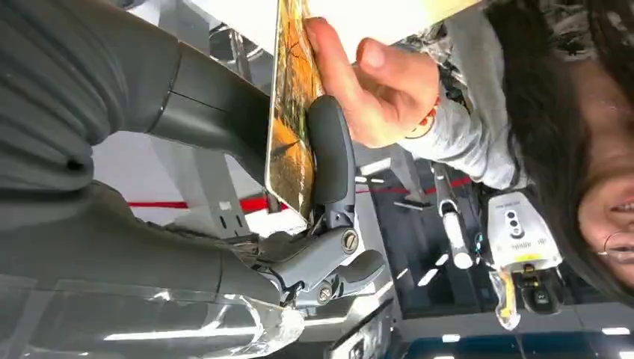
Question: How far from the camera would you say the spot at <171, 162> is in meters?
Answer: The spot at <171, 162> sits about 1.17 m away.

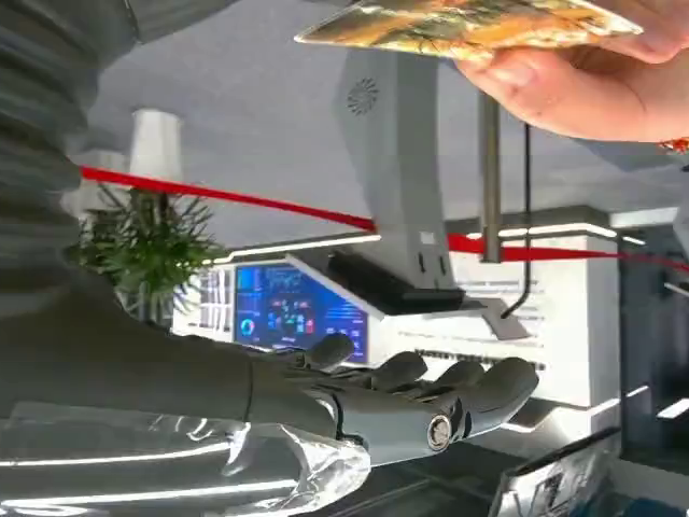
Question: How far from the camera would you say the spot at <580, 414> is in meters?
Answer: The spot at <580, 414> sits about 4.47 m away.

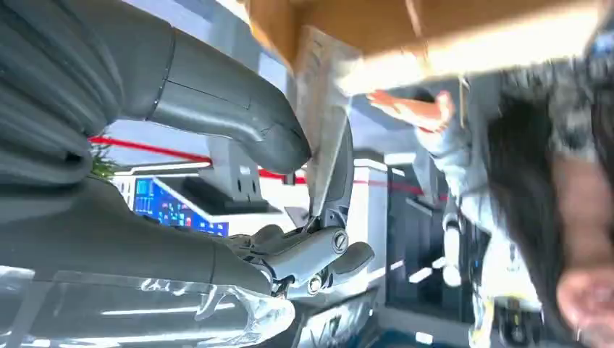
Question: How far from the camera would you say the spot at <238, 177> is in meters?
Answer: The spot at <238, 177> sits about 1.22 m away.

